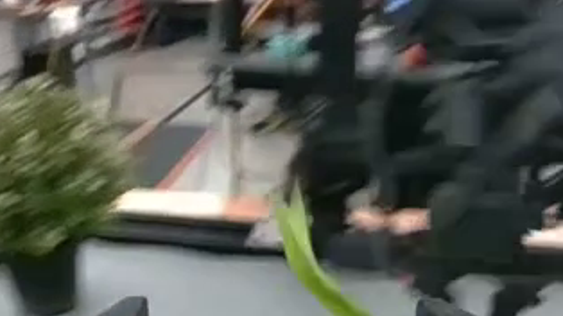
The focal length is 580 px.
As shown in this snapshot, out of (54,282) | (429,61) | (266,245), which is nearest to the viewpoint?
(429,61)

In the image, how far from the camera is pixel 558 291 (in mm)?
606

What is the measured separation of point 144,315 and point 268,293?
51.3cm

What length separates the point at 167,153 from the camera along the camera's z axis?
355.7cm

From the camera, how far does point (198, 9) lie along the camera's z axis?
5.484 metres

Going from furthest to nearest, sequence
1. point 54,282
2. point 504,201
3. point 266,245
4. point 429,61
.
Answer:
point 266,245
point 54,282
point 429,61
point 504,201

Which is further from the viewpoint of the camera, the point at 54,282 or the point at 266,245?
the point at 266,245

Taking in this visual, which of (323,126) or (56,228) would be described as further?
(323,126)

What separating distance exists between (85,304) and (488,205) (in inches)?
16.30

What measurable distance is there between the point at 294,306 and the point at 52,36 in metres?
4.334

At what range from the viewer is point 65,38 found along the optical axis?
436.3cm

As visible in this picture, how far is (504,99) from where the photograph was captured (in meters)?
0.342

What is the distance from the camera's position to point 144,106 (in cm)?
444.8

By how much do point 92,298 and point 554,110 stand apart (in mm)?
455

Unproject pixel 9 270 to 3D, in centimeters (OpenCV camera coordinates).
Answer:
(-25.4, 10.4, 51.4)

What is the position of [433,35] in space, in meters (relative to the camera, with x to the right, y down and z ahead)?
(0.096, -0.078, 0.393)

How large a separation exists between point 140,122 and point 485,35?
3.922 m

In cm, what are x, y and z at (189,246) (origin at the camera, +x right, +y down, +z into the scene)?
(-11.2, 10.7, 68.6)

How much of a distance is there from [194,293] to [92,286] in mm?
112

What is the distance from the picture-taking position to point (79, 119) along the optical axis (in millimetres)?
508

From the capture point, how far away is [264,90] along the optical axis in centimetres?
112.1

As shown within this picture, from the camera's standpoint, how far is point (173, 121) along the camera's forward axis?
13.885ft

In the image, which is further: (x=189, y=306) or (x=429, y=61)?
(x=189, y=306)
